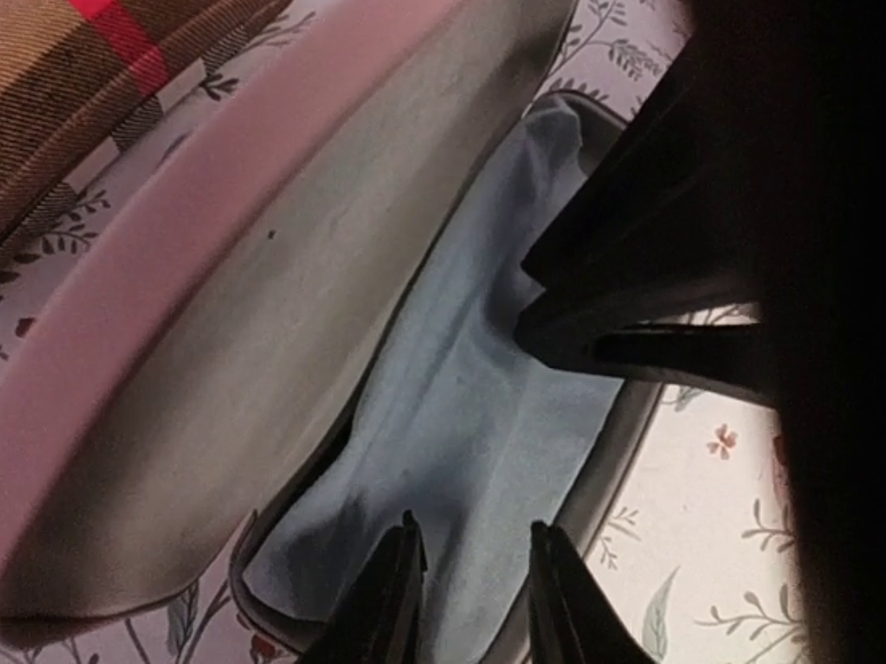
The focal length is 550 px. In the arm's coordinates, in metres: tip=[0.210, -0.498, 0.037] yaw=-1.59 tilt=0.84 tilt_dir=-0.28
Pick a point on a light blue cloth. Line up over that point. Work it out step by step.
Light blue cloth: at (473, 438)
Where the gripper would land: (447, 533)
Error right in the picture ≈ 0.006 m
Error up in the picture ≈ 0.022 m
Picture right, in the arm's axes = (cos(yaw), sin(yaw)) = (cos(-1.59), sin(-1.59)) = (-0.019, -1.000)
Picture up, in the arm's axes = (-sin(yaw), cos(yaw)) = (1.000, -0.019)
Move = error right × picture right + error up × picture up = 0.006 × (-0.019, -1.000) + 0.022 × (1.000, -0.019) = (0.022, -0.006) m
New position = tip + move = (0.210, -0.498) + (0.022, -0.006) = (0.232, -0.504) m
Length of the move = √(0.022² + (-0.006)²) = 0.023 m
Already lined up (within 0.02 m)? 0.023 ≥ 0.02, so no
